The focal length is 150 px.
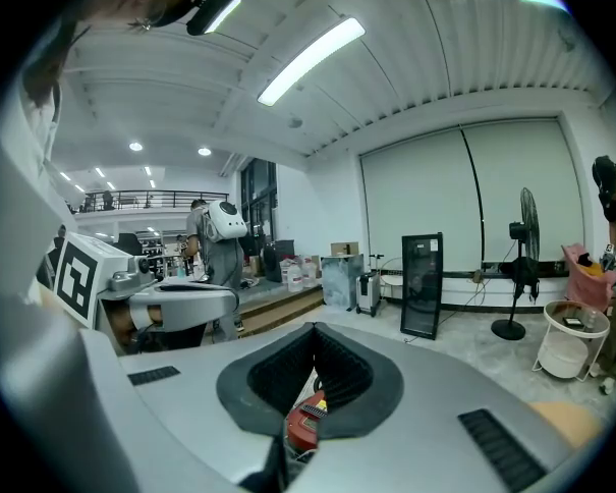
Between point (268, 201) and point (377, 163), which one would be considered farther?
point (268, 201)

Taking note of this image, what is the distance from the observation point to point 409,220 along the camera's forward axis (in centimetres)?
208.5

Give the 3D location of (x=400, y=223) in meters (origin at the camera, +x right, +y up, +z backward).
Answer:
(1.468, 0.369, -2.189)

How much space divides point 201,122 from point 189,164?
5.703 metres

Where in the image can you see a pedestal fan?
[521,239]

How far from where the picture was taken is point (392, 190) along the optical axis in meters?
2.224

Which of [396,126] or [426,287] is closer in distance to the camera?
[426,287]

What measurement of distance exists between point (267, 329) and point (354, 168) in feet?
9.286

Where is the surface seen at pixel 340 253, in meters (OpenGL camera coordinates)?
(0.583, -0.119, -2.697)

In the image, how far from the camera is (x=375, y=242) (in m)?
2.523

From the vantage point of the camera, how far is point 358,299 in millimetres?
1979

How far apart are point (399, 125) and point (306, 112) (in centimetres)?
140.1

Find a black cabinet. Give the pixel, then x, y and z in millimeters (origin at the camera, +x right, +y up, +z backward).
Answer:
[423, 281], at (1100, -336, -1234)

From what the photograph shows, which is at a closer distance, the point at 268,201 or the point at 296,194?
the point at 296,194

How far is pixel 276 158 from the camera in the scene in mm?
2670

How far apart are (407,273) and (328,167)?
243.1cm

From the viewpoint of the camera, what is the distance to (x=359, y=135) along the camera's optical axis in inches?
87.36

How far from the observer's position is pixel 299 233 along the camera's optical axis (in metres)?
3.580

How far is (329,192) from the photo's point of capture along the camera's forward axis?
2.870 m
